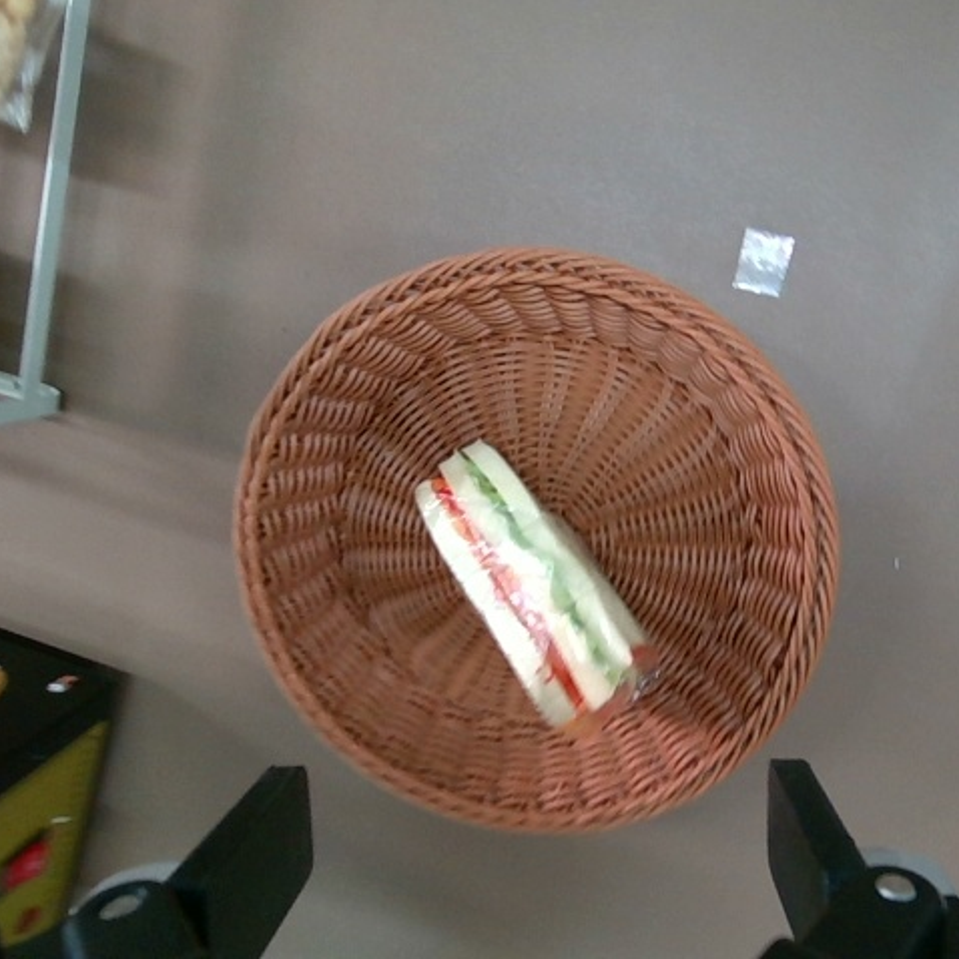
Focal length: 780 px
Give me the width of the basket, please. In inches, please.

11.5 in.

